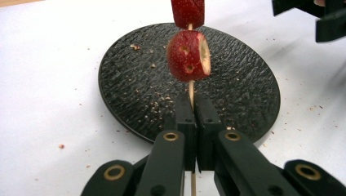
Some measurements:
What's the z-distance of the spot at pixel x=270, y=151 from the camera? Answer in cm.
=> The spot at pixel x=270, y=151 sits about 17.9 centimeters away.
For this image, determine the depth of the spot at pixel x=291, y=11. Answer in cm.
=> It's about 40.6 centimeters away.
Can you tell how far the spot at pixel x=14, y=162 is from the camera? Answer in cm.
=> Its depth is about 14.7 centimeters.
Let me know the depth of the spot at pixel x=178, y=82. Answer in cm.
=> I'd estimate 21.3 centimeters.
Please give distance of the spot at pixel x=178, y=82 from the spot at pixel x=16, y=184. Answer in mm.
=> Roughly 172 millimeters in a straight line.
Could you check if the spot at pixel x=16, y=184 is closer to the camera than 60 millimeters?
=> no
